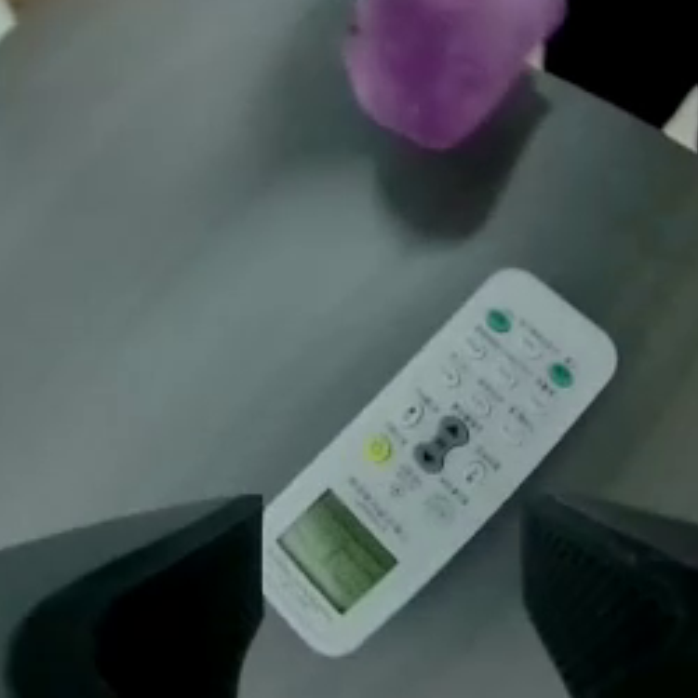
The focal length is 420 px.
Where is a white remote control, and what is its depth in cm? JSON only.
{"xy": [358, 534], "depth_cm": 11.6}
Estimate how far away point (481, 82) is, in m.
0.113
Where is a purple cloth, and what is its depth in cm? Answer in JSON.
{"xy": [450, 23], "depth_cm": 9.9}
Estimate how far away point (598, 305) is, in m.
0.143
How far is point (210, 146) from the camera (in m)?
0.217
